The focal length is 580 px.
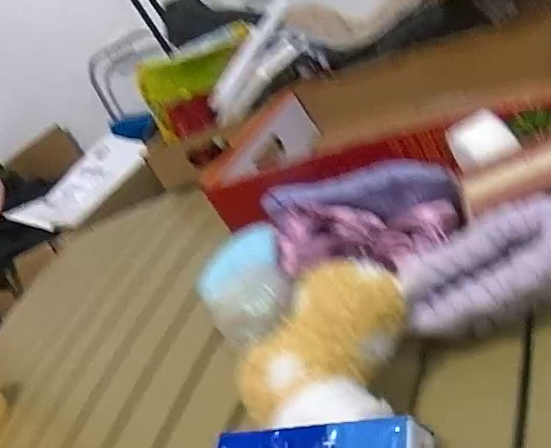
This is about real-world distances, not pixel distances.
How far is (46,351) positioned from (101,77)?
1057 mm

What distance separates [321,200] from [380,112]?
286mm

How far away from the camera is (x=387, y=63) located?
1.976 feet

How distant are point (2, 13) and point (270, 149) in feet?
4.273

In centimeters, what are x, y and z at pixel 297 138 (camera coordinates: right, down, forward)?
(2.3, -9.7, 64.6)

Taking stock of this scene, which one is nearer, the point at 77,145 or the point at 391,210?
the point at 391,210

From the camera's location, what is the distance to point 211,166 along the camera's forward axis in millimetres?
744

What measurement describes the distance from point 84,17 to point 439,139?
1.275 metres

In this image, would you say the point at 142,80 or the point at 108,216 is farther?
the point at 108,216

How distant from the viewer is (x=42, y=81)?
5.137 feet

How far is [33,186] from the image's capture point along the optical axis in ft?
5.558

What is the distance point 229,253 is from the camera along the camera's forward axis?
44.7cm

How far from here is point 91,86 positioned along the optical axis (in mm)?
1522

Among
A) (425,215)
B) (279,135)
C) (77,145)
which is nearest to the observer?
(425,215)

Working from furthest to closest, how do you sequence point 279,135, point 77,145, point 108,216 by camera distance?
point 77,145 > point 108,216 > point 279,135

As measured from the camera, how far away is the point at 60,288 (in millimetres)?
756

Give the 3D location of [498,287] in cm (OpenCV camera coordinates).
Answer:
(10.6, 2.8, 26.1)

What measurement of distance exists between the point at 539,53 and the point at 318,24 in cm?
32.1

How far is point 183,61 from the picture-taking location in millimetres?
720

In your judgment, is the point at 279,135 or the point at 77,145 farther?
the point at 77,145

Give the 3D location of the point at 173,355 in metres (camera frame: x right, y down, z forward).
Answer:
(-0.081, 0.099, 0.440)

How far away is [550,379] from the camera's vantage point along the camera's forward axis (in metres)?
0.245

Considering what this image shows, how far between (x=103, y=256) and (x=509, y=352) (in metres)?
0.592
